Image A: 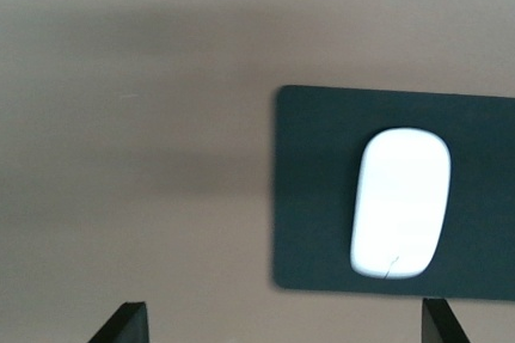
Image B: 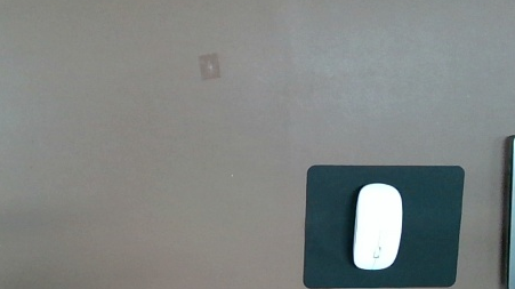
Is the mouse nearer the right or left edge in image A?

right

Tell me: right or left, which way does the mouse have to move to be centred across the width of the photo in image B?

left

